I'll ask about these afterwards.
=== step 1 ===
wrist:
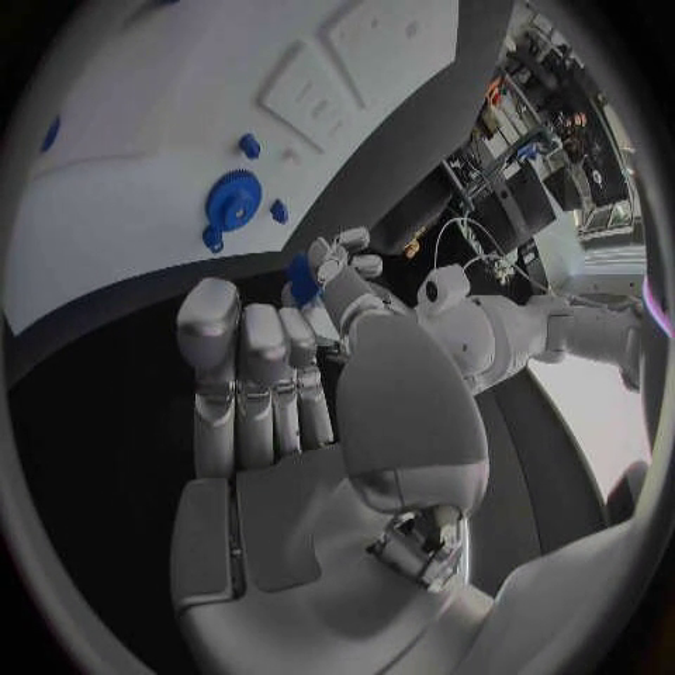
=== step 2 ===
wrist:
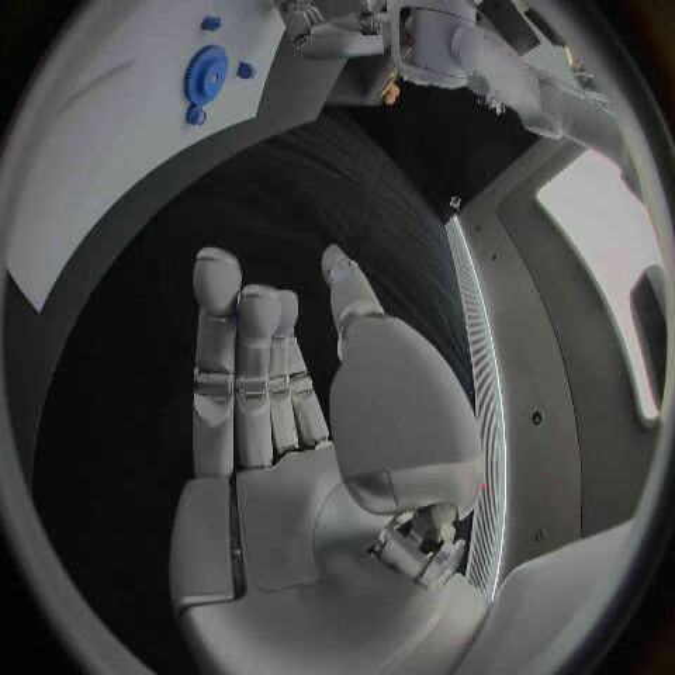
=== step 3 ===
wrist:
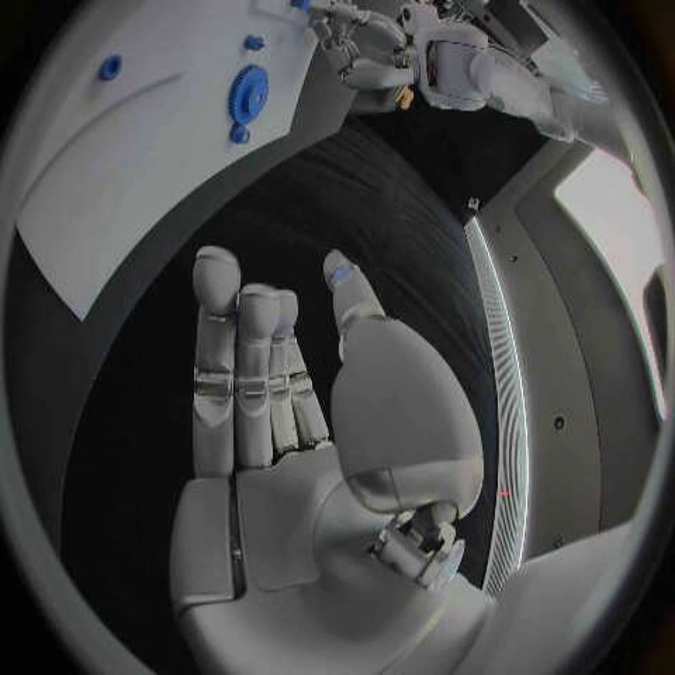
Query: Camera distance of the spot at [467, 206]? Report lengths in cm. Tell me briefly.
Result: 203.8 centimeters or so.
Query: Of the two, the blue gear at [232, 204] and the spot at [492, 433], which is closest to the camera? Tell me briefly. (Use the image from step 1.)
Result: The blue gear at [232, 204].
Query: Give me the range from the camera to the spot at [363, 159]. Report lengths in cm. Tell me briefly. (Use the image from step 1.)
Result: That's 26.2 centimeters.
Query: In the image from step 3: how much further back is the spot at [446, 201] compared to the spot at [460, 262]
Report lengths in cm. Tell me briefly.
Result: My estimate is 48.4 centimeters.
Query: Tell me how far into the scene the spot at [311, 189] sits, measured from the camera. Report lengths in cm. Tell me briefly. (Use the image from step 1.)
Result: I'd say 24.3 centimeters.
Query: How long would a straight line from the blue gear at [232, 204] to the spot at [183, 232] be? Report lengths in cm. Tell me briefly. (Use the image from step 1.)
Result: I'd say 5.9 centimeters.
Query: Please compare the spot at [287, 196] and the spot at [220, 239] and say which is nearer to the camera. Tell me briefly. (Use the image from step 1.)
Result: Looks like the spot at [220, 239].
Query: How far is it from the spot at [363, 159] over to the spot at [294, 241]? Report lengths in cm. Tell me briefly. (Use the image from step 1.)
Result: About 18.1 centimeters apart.
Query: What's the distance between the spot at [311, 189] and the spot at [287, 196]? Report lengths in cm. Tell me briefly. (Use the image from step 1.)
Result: I'd say 4.1 centimeters.
